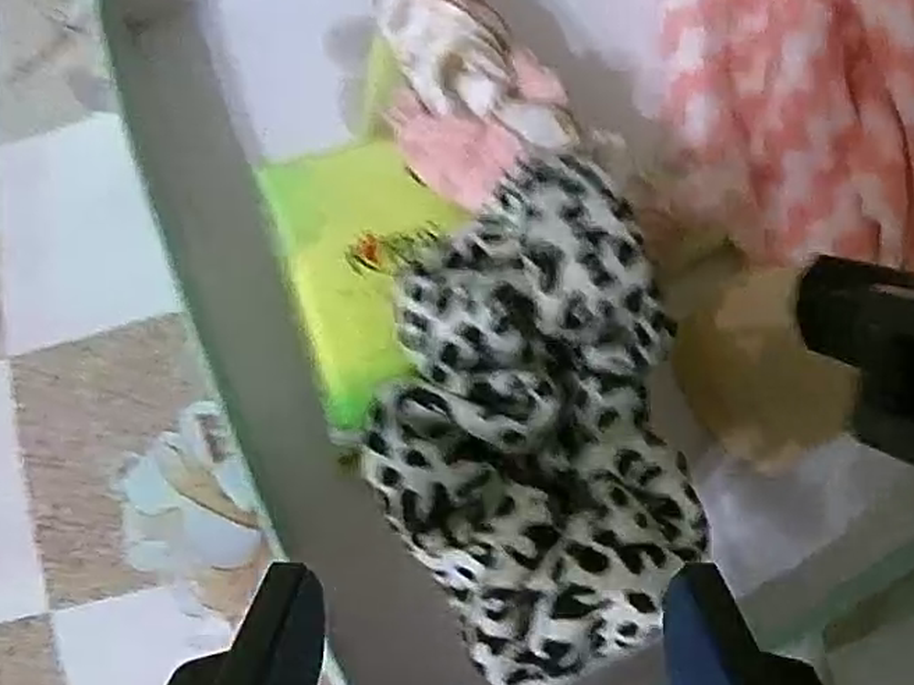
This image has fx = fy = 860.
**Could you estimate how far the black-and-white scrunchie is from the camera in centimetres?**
15.4 centimeters

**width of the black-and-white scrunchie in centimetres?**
5.7 centimeters

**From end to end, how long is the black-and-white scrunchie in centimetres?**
8.0 centimeters

